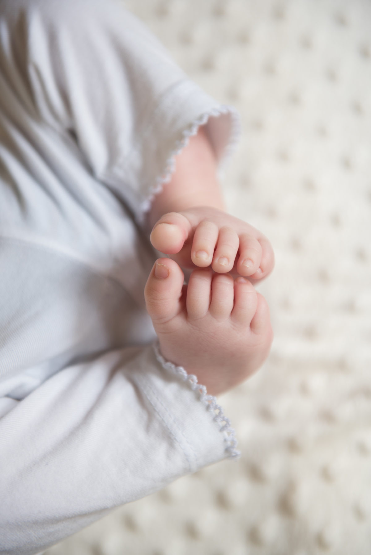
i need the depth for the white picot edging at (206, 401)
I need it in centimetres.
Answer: It's roughly 18 centimetres from the lens.
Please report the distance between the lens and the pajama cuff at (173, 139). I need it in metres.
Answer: Around 0.20 metres.
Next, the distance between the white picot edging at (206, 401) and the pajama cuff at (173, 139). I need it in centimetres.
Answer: 9 centimetres or so.
